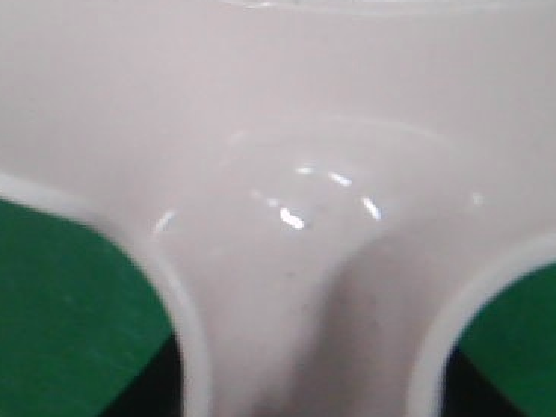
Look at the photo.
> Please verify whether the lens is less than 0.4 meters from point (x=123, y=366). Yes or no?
yes
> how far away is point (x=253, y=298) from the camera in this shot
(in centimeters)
approximately 10.2 centimeters
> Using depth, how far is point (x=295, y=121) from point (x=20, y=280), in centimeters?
approximately 10.2 centimeters
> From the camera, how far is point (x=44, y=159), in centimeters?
approximately 10.6 centimeters
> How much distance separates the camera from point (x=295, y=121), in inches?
approximately 4.6 inches
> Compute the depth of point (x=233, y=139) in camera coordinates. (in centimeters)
approximately 11.6 centimeters
